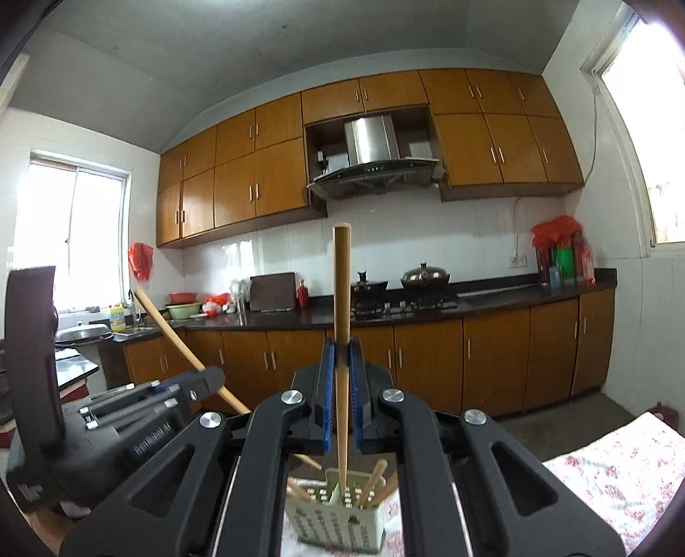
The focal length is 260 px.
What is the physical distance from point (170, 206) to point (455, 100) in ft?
8.160

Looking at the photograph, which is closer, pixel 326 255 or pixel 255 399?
pixel 255 399

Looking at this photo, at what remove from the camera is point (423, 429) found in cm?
6.0

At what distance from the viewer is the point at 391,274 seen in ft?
6.233

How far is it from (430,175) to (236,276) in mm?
1788

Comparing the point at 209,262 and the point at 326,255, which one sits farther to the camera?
the point at 209,262

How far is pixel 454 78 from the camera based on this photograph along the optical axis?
1370 millimetres

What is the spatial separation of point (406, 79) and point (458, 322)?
1.661 meters

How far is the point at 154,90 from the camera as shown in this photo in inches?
51.63

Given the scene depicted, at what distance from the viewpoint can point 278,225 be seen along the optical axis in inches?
81.05

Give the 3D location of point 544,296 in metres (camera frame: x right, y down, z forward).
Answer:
(1.146, 0.105, 1.169)

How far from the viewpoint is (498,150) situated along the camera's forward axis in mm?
1345

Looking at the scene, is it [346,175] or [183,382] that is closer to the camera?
[183,382]

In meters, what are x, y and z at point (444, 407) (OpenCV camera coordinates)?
(0.582, 0.734, 1.290)

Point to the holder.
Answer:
(346, 527)

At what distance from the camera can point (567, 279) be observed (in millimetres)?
1352

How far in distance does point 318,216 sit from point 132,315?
1746mm

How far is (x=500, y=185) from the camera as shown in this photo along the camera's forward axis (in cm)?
140.0
